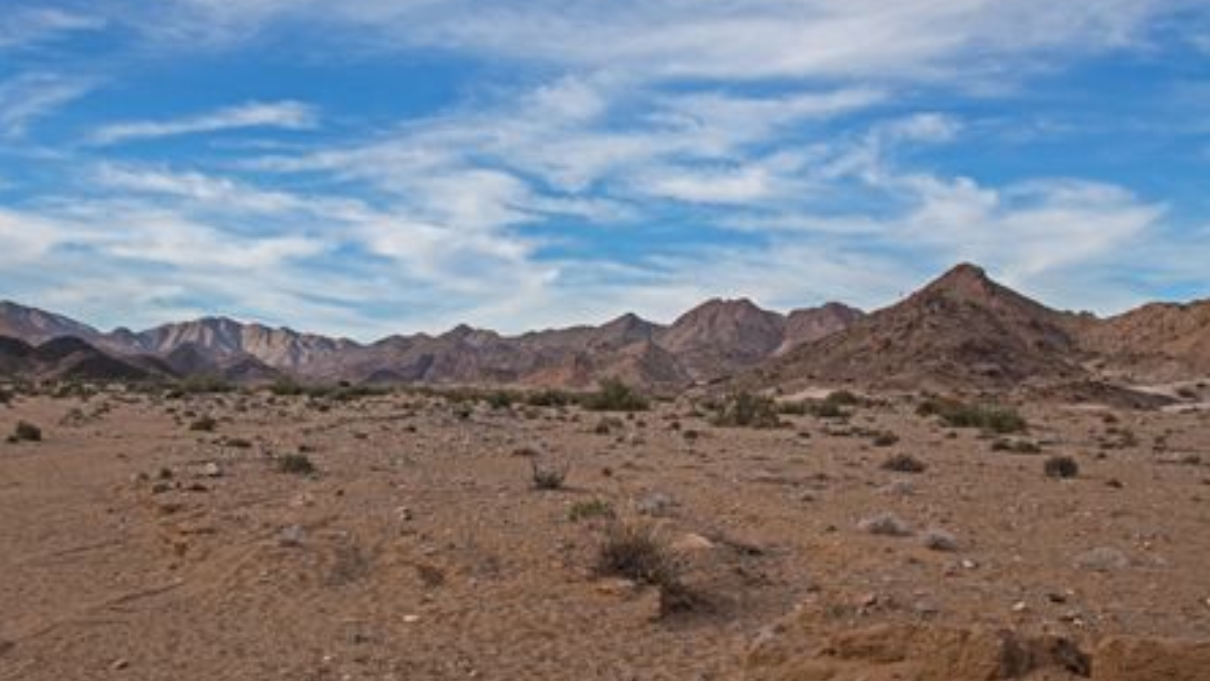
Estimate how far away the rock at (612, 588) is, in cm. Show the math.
Edges: (593, 585), (635, 591)
Actual span ≈ 38.3 cm
Span in pixels = √((635 - 593)² + (591 - 585)²) = 42 px
Focal length ≈ 1260 px
Distance from the camera = focal length · actual span / span in pixels = 1260 · 38.3 / 42 = 1149.0 cm
